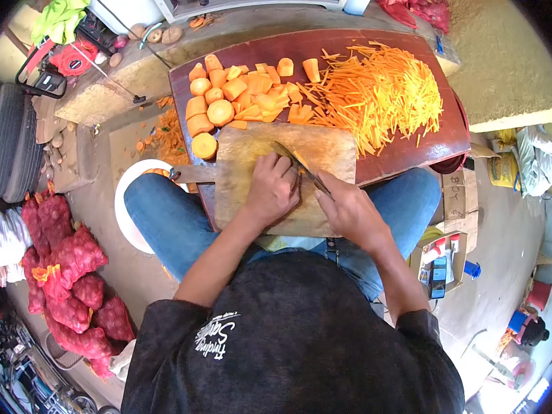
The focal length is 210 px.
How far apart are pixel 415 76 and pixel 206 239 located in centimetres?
64.5

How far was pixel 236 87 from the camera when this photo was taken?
1.271ft

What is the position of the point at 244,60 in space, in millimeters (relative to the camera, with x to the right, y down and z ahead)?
(-75, -366, 428)

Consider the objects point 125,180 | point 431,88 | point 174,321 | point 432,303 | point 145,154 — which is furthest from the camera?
point 145,154

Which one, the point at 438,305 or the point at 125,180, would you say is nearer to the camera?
the point at 125,180

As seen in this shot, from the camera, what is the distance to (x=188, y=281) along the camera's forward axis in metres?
0.36

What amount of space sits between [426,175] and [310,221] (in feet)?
1.02

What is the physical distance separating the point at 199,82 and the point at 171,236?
334 millimetres

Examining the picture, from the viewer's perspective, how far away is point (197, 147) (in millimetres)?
399

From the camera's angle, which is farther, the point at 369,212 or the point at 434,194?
the point at 434,194

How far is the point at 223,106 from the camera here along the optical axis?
1.296ft

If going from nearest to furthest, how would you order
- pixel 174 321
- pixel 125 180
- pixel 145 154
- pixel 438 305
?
pixel 174 321 < pixel 125 180 < pixel 145 154 < pixel 438 305

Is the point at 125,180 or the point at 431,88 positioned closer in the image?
the point at 431,88

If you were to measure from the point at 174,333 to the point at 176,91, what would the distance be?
0.51 m

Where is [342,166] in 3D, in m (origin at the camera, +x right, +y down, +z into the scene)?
(0.141, -0.087, 0.431)

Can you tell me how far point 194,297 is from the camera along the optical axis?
1.081ft

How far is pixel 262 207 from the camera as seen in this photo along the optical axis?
1.221 feet

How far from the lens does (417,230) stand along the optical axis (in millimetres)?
404

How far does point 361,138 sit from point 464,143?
43.1 centimetres

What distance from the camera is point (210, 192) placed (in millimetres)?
453

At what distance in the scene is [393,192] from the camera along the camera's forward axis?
44.1cm

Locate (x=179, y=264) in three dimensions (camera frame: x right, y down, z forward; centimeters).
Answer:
(-20.4, 12.0, 40.0)

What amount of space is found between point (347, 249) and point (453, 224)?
1.03 metres
